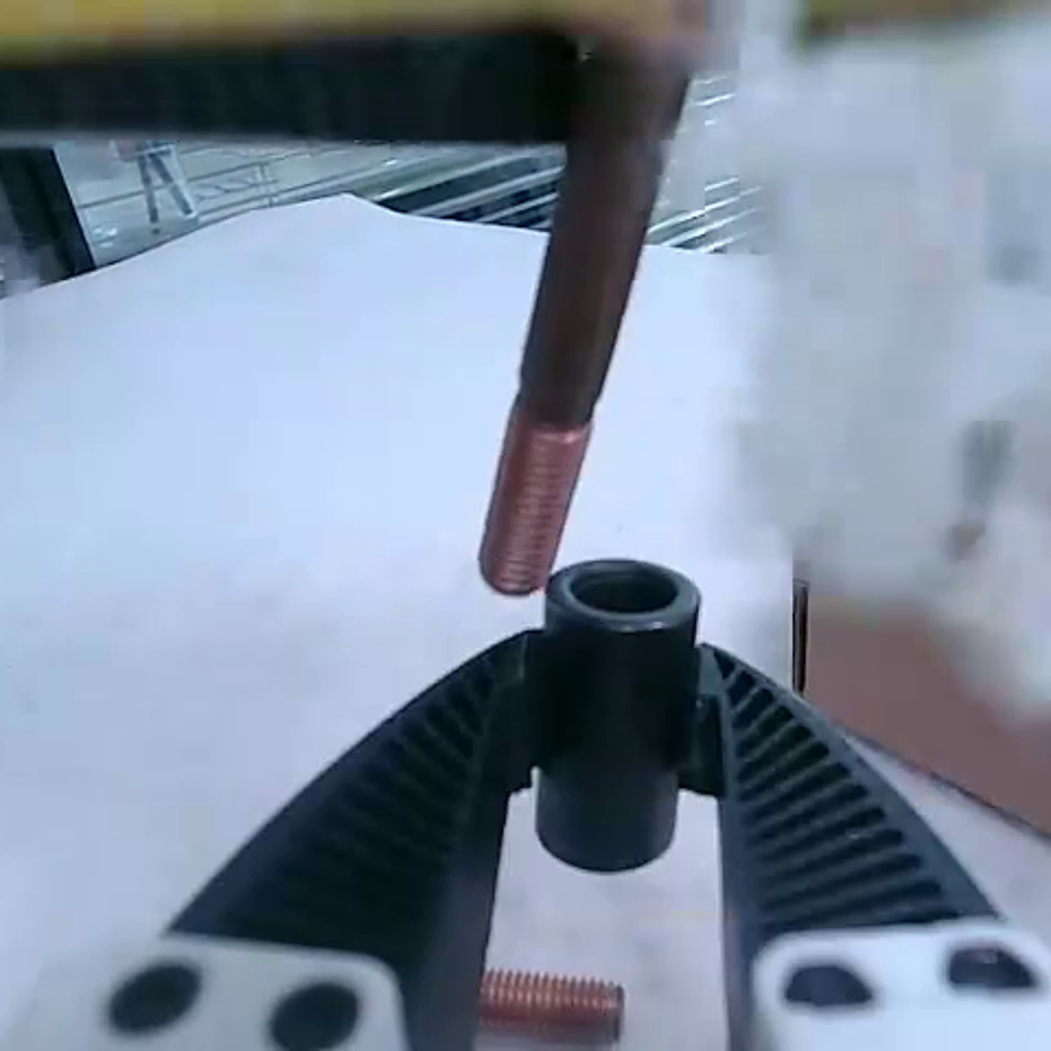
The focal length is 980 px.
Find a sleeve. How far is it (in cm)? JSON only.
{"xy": [611, 743], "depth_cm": 12.3}
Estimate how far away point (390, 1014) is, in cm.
6.8
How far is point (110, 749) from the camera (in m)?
0.232
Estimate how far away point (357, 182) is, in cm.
91.2
